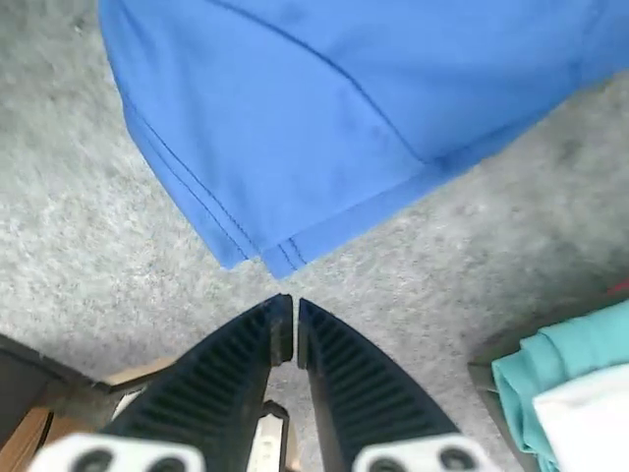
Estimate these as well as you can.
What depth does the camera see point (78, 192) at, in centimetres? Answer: ~20.5 centimetres
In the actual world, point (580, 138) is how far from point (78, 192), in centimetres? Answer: ~22.0 centimetres
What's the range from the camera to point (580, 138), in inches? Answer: ~7.1 inches
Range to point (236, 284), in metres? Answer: ~0.227 metres
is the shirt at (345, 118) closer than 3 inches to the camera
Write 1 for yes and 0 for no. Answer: 0
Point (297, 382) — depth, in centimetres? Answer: ~25.8 centimetres
